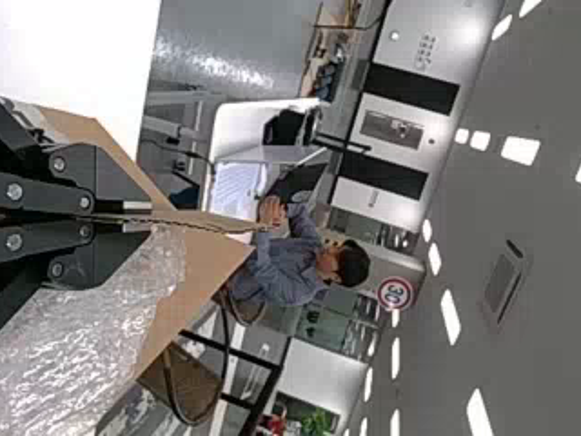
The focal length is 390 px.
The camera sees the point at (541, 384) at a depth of 2.82 meters.
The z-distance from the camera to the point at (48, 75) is 0.40 meters.
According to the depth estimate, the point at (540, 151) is 4.12 meters from the camera.
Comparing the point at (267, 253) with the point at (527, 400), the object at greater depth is the point at (527, 400).
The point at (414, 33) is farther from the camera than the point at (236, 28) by 6.44 meters.
